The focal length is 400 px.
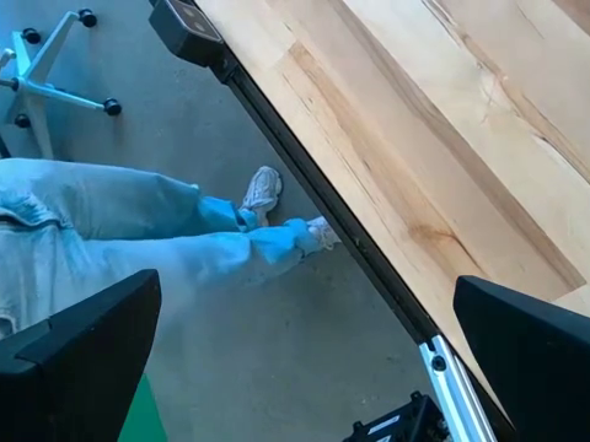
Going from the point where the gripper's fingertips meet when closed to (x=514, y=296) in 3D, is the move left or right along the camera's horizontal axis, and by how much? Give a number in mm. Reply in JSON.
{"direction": "right", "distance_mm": 44}

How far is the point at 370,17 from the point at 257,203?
39.31 inches

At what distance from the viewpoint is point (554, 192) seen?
0.858 ft

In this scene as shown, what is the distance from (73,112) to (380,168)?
6.009 ft

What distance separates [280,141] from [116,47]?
1.566 meters

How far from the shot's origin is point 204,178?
1.433 meters

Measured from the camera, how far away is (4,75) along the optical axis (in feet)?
5.261

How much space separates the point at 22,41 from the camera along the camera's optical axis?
5.850ft

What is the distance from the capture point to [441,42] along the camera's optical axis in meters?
0.283

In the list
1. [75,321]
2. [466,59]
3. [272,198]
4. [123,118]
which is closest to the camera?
[75,321]

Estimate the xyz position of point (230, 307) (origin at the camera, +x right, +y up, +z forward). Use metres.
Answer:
(-0.229, -0.305, 1.403)

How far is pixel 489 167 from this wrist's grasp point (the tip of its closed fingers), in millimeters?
217

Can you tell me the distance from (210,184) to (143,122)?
414 mm

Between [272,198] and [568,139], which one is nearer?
[568,139]

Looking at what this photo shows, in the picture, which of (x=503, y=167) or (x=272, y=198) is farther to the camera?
(x=272, y=198)

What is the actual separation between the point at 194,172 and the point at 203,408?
0.893 meters

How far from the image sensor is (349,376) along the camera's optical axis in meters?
1.219

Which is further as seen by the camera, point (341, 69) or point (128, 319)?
point (341, 69)

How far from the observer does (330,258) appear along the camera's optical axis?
1.221 metres

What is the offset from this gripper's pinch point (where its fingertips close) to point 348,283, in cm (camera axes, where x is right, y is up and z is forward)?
(15.2, -16.6, 109.0)

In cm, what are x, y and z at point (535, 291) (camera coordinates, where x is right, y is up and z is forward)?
(16.0, -4.7, 27.1)

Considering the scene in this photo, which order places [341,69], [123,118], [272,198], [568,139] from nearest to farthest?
[568,139]
[341,69]
[272,198]
[123,118]

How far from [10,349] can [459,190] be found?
11.04 inches

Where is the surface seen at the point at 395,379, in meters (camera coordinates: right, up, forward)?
(0.287, -0.458, 1.157)

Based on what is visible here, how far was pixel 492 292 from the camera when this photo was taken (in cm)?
9.4

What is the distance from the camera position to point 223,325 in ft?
4.672

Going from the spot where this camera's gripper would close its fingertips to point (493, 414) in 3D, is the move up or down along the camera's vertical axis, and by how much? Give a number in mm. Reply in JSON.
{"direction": "down", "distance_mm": 119}
